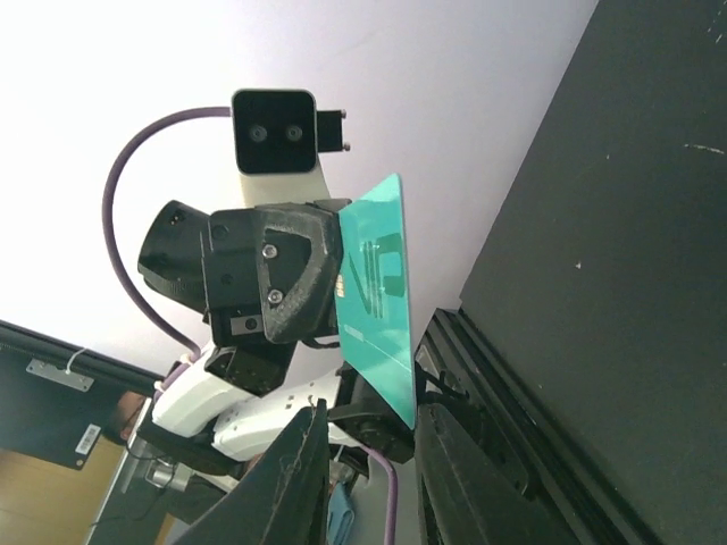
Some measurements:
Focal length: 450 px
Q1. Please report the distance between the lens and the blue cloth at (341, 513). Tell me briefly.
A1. Roughly 73.9cm from the viewpoint.

